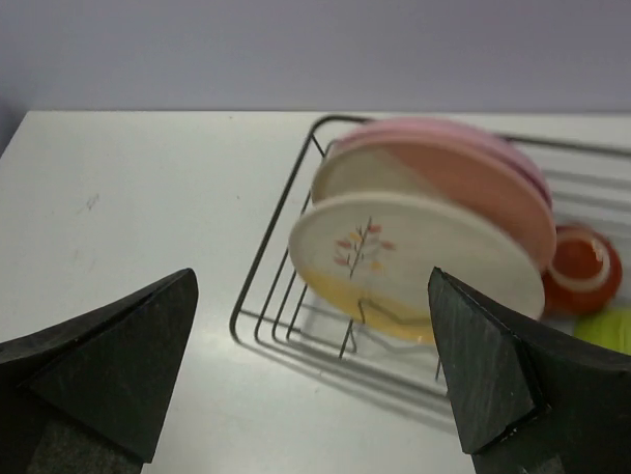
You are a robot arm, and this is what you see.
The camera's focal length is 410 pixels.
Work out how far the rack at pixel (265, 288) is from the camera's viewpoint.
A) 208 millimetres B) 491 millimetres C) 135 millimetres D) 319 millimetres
B
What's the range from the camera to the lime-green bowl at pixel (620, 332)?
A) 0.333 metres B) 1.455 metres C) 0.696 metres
A
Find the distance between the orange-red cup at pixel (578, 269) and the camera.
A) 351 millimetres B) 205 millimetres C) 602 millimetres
A
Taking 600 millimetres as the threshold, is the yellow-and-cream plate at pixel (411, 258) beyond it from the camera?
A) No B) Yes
A
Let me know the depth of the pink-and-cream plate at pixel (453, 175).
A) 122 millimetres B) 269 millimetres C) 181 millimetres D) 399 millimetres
B
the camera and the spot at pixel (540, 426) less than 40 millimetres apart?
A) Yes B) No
B
